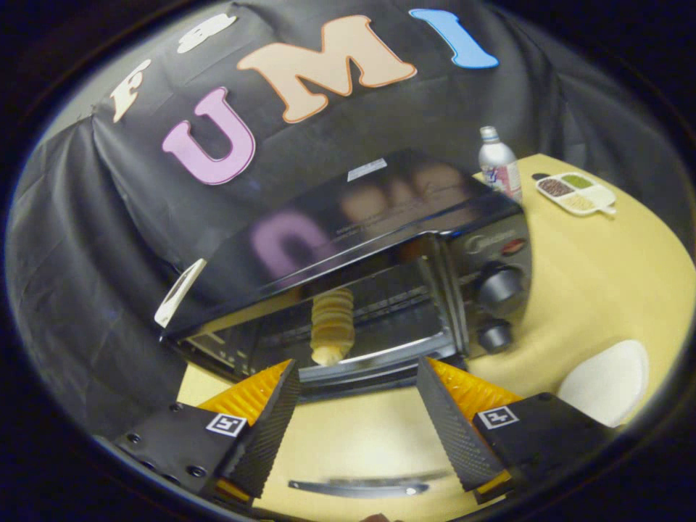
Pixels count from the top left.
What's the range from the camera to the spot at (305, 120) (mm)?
499
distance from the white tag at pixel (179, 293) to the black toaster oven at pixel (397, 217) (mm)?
508
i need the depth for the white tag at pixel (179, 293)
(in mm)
425
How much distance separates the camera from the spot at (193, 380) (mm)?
375
